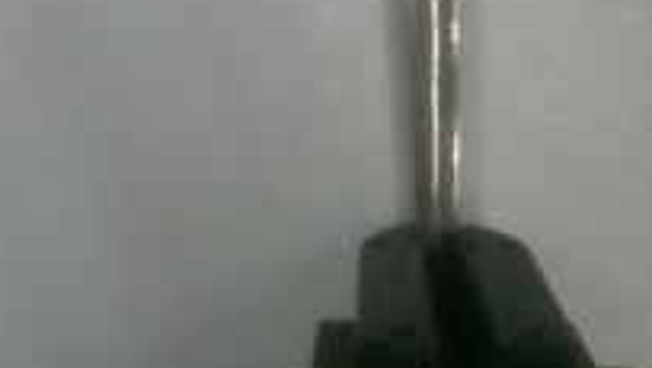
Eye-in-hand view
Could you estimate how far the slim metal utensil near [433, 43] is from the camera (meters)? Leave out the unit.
0.101

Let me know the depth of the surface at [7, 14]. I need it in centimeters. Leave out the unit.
10.6

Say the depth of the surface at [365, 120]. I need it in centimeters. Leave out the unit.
10.4

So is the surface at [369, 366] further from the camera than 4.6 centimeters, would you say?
Yes.

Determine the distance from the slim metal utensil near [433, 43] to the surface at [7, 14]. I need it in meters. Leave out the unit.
0.062

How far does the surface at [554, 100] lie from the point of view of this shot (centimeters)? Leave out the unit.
10.1

